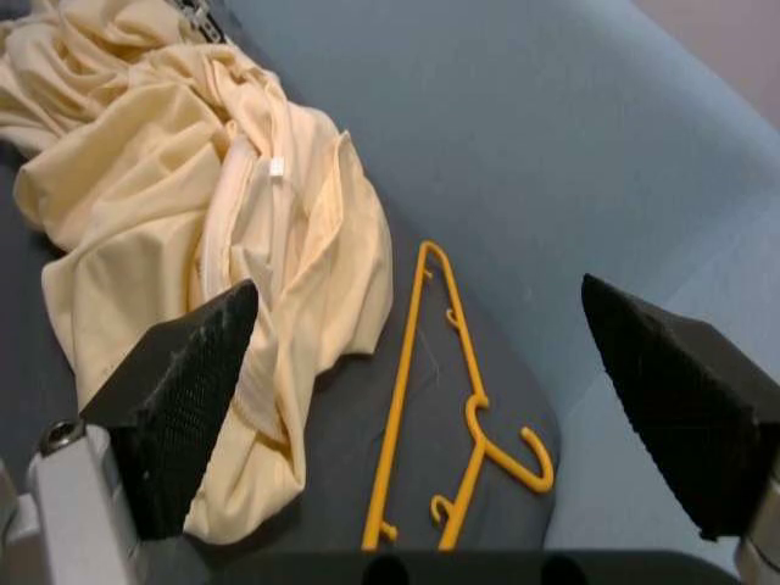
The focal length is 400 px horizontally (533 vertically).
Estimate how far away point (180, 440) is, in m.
0.080
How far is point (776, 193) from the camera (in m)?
0.441
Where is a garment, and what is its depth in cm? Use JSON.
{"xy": [184, 206], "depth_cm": 25.7}
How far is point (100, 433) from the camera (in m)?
0.067
